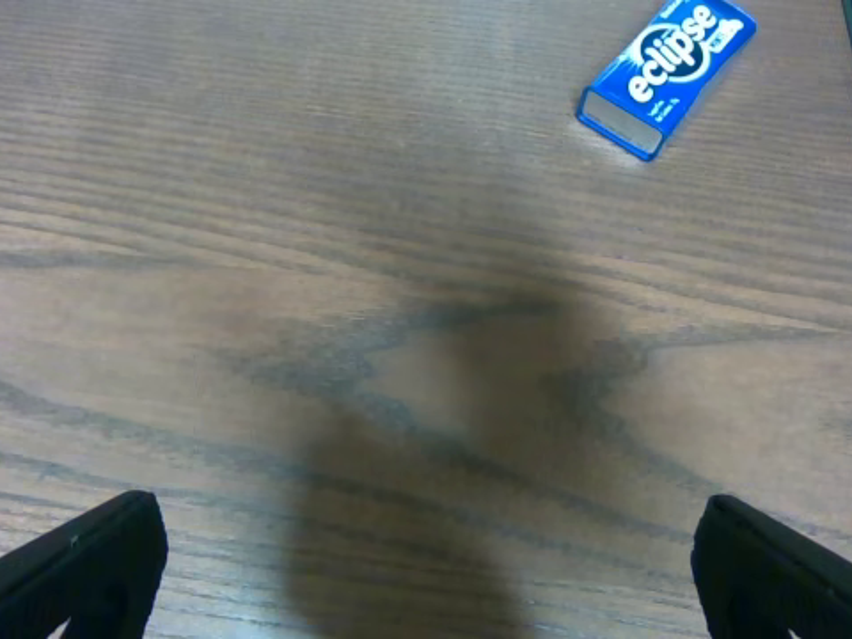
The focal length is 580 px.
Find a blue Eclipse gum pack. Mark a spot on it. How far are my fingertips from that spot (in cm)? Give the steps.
Where the fingertips would meet: at (420, 525), depth ≈ 9.5 cm
Blue Eclipse gum pack: at (636, 103), depth ≈ 22.6 cm
Forward = object depth − fingertip depth = 22.6 − 9.5 = 13.1 cm
Right of the fingertips ≈ 8.4 cm
Down from the fingertips ≈ -12.0 cm
Distance = √(forward² + right² + down²) = √(13.1² + 8.4² + (-12.0)²) = 19.7 cm
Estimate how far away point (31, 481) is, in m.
0.194
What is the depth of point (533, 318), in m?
0.216
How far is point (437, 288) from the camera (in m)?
0.220
